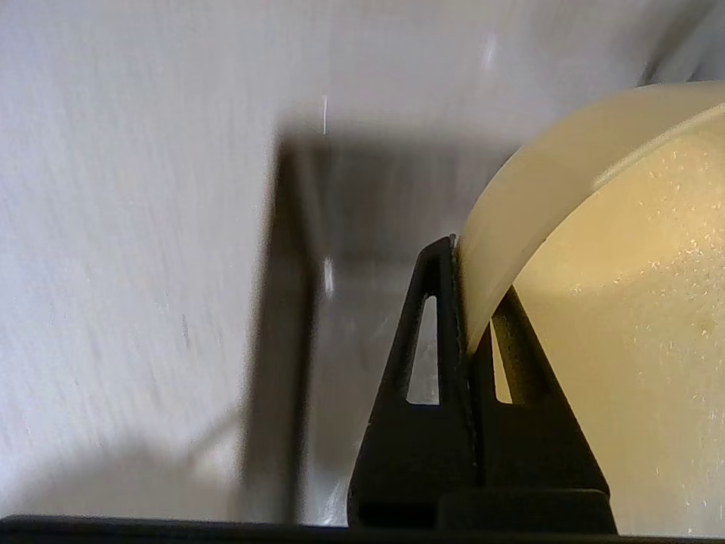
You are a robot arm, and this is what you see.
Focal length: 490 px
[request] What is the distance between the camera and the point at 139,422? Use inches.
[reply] approx. 9.6 in
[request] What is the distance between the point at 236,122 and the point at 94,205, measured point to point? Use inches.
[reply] approx. 3.3 in
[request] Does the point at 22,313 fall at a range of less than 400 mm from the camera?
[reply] yes
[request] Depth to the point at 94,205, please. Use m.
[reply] approx. 0.257 m
